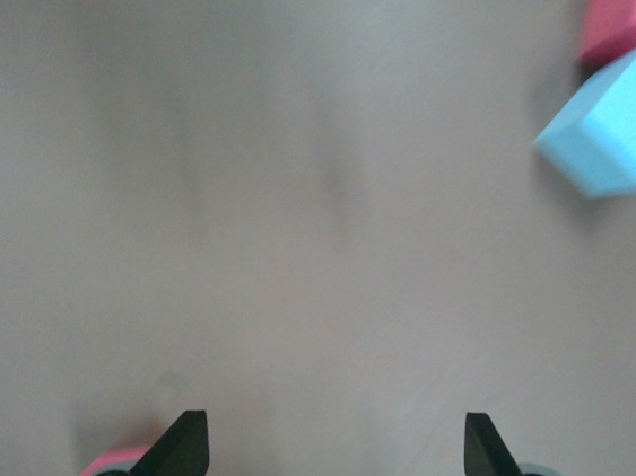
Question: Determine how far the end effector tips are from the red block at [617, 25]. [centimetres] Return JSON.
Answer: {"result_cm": 28.6}

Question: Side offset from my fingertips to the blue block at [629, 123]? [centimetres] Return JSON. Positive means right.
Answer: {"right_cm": 16.2}

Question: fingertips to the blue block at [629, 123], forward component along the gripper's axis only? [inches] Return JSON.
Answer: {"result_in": 3.8}

